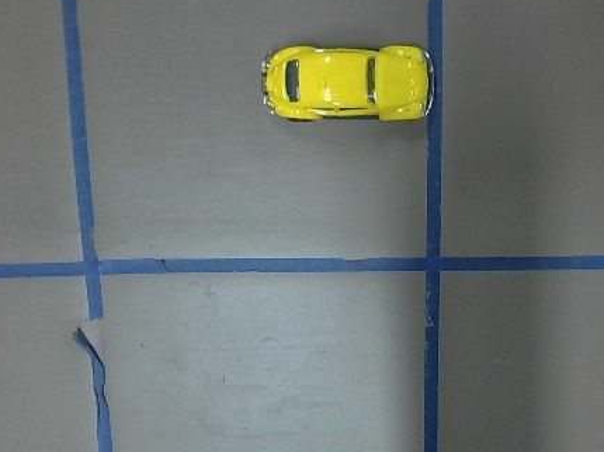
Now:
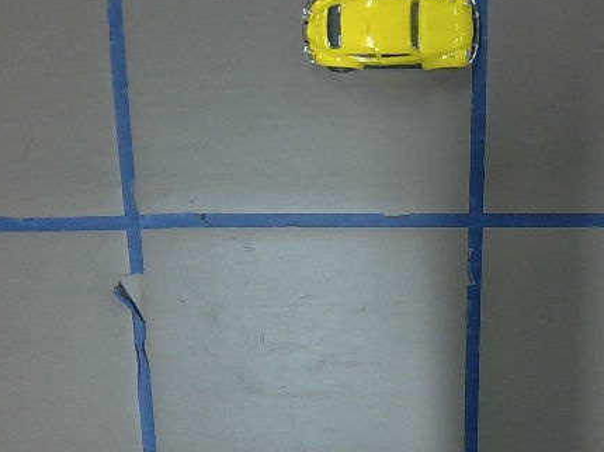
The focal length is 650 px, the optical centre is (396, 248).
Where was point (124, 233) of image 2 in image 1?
[83, 279]
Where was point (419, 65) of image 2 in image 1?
[376, 116]
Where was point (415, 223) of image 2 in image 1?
[373, 268]
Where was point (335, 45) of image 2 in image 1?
[293, 98]
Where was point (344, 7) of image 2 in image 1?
[302, 63]
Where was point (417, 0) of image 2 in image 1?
[373, 56]
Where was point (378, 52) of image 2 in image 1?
[336, 106]
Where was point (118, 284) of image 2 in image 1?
[77, 329]
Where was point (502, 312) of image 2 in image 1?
[459, 352]
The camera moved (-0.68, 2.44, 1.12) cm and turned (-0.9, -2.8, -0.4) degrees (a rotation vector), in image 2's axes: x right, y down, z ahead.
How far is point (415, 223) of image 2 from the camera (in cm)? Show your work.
Match in image 1: (373, 268)
Lens distortion: small
Without the rotation = (373, 268) rotated by (0.9, 2.8, 0.4) degrees = (405, 258)
Disparity in y = 258 - 223 = 35 px
Pixels from centre = 258 - 248 = 10 px
Depth = (focal length × move down - pixels from centre × move ahead) / disparity = (650 × 2.44 - 10 × 1.12) / 35 = (1586 - 11.2) / 35 = 1574.8 / 35 = 45.0 cm
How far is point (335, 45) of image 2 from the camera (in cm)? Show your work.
Match in image 1: (293, 98)
Lens distortion: small
Without the rotation = (293, 98) rotated by (0.9, 2.8, 0.4) degrees = (326, 88)
Disparity in y = 88 - 45 = 43 px
Pixels from centre = 88 - 248 = -160 px
Depth = (focal length × move down - pixels from centre × move ahead) / disparity = (650 × 2.44 - (-160) × 1.12) / 43 = (1586 - (-179.2)) / 43 = 1765.2 / 43 = 41.1 cm
